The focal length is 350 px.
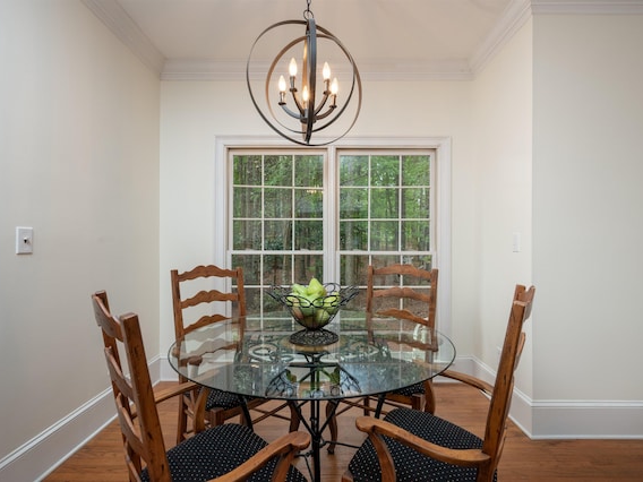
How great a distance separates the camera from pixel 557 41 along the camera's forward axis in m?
2.26

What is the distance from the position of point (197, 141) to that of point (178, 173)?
1.11ft

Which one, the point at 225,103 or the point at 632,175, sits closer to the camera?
the point at 632,175

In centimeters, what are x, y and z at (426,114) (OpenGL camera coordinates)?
(95, 115, -316)

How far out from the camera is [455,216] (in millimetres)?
3164

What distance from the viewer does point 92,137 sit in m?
2.30

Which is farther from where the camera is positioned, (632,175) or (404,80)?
(404,80)

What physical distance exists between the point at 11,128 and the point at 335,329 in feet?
6.35

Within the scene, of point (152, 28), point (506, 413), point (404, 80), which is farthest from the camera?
point (404, 80)

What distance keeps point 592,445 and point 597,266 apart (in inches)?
44.3

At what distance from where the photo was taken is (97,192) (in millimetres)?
2355

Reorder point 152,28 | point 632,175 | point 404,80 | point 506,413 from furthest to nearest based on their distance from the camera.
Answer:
point 404,80 > point 152,28 > point 632,175 > point 506,413

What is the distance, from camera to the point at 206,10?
2.46 meters

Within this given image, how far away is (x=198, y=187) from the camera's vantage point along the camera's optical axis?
3.18m

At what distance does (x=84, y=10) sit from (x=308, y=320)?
2417 millimetres

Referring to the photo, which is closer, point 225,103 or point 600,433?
point 600,433

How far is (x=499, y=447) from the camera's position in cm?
106

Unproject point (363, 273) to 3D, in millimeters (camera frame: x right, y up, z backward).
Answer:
(404, -306, -3298)

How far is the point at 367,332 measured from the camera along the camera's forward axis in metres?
1.90

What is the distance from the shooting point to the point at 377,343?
169 cm

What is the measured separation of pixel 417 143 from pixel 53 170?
8.95 feet

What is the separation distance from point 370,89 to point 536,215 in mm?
1789

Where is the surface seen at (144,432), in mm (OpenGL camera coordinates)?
(-446, -483, -875)
